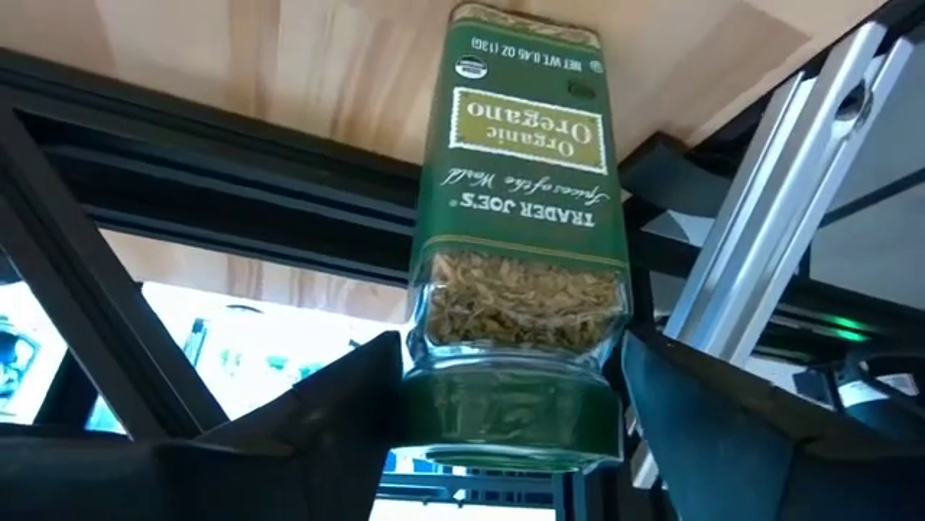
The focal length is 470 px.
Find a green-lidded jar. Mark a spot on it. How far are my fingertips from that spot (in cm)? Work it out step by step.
Where the fingertips would meet: at (509, 346), depth ≈ 11.0 cm
Green-lidded jar: at (522, 304), depth ≈ 8.9 cm
Forward = object depth - fingertip depth = 8.9 - 11.0 = -2.1 cm
Right of the fingertips ≈ 0.1 cm
Down from the fingertips ≈ -1.1 cm
Straight-line distance = sqrt(forward^2 + right^2 + down^2) = sqrt((-2.1)^2 + 0.1^2 + (-1.1)^2) = 2.4 cm
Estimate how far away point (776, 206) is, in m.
0.137
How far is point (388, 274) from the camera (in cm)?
23.6
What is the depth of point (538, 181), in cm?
9.9
